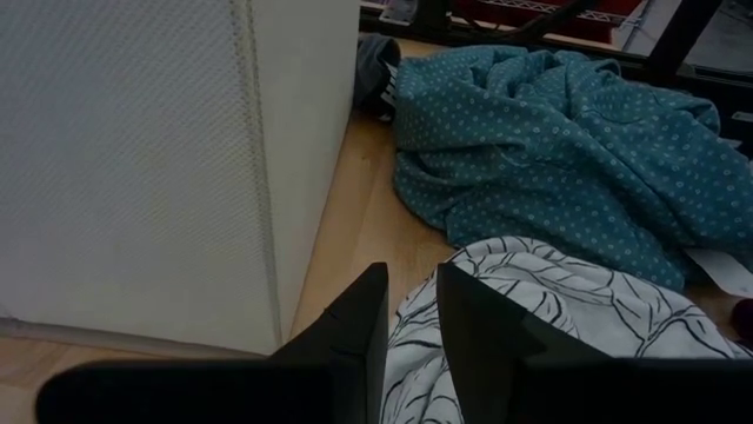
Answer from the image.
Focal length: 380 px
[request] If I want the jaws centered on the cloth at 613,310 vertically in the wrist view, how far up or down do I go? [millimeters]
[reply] Looks like 61 mm down.
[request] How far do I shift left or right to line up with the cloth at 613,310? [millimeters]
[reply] About 115 mm right.
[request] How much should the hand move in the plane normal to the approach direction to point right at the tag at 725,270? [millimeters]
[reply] Shift 225 mm right and 67 mm down.
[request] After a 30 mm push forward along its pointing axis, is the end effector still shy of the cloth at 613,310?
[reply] Yes.
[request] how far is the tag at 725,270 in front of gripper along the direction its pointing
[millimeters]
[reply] Approximately 134 mm.
